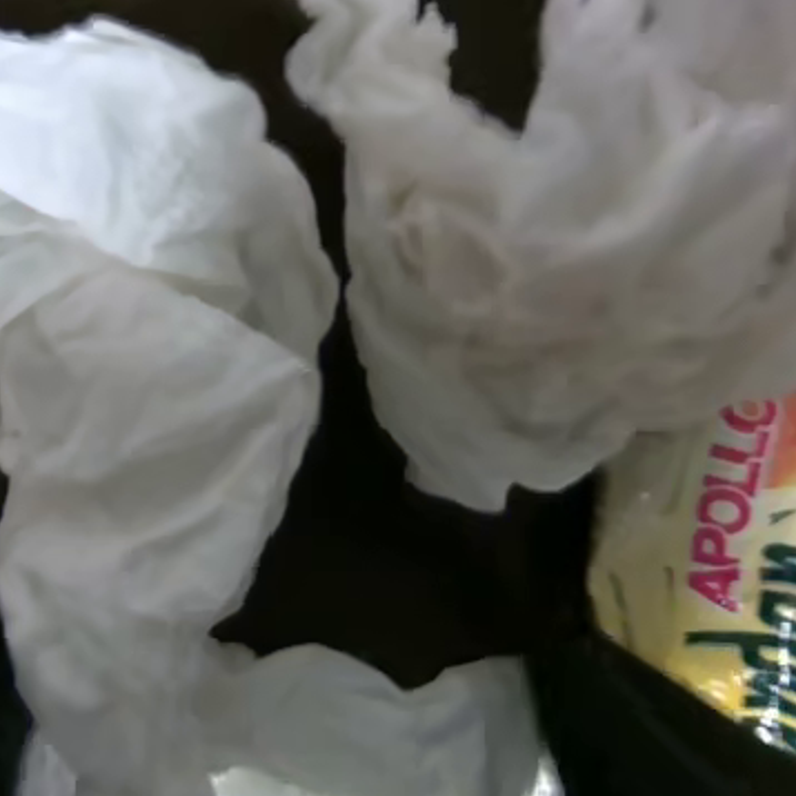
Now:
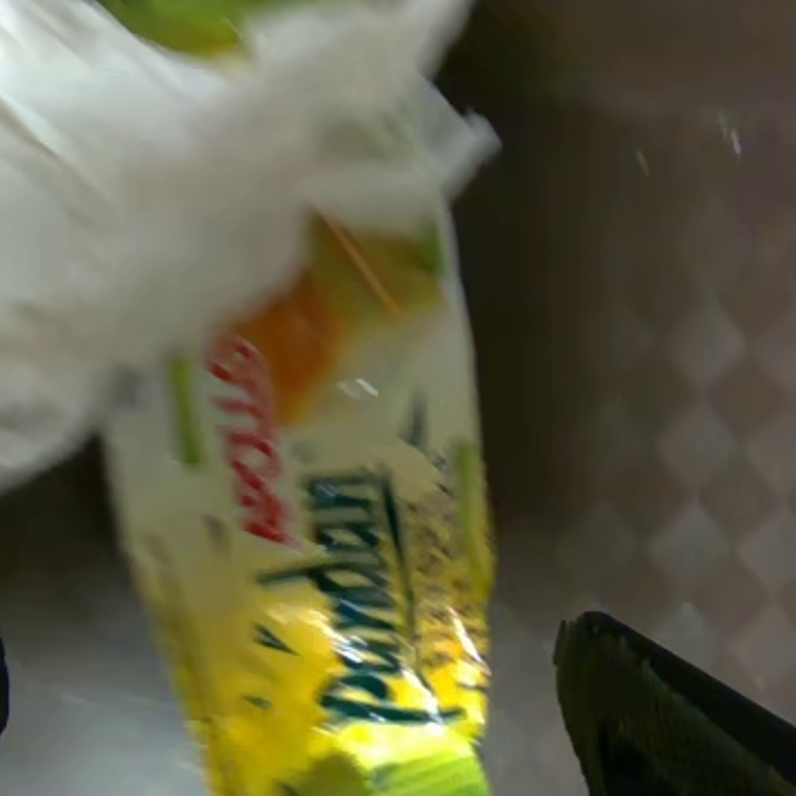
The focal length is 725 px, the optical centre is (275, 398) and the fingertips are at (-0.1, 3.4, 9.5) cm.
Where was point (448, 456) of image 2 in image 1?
out of view
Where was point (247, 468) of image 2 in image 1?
[716, 524]
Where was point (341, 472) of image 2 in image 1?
out of view
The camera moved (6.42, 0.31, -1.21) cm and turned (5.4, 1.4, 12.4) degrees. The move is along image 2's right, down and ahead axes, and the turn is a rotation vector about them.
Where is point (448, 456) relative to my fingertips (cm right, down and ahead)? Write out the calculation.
Match in image 1: out of view, so can't triangulate
Depth by eye ≈ 10.4 cm
Right of the camera = (x − centre x) × depth / focal length = (448 − 275) × 10.4 / 725 = 2.5 cm
Down from the camera = (y − centre y) × depth / focal length = (456 − 398) × 10.4 / 725 = 0.8 cm
From the fingertips = (right, down, depth) − fingertips = (2.5, 0.8, 10.4) − (-0.1, 3.4, 9.5) = (2.6, -2.6, 0.9) cm
If I closed now, would that point be between the fingertips? no
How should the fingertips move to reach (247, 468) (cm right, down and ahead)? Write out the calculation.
Match in image 1: (716, 524)
Lens distortion: small
Without the rotation = (716, 524) rotated by (-5.4, -1.4, -12.4) degrees = (722, 496)
Shift in x = 722 − 247 = 475 px
Pixels from centre = 722 − 275 = 447 px
Depth = (focal length × move right − pixels from centre × move ahead) / shift = (725 × 6.42 − 447 × (-1.21)) / 475 = (4654.5 − (-540.87)) / 475 = 5195.37 / 475 = 10.9 cm
Right of the camera = (x − centre x) × depth / focal length = (247 − 275) × 10.9 / 725 = -0.4 cm
Down from the camera = (y − centre y) × depth / focal length = (468 − 398) × 10.9 / 725 = 1.1 cm
From the fingertips = (right, down, depth) − fingertips = (-0.4, 1.1, 10.9) − (-0.1, 3.4, 9.5) = (-0.3, -2.3, 1.4) cm
If I closed now, would that point be between the fingertips? no
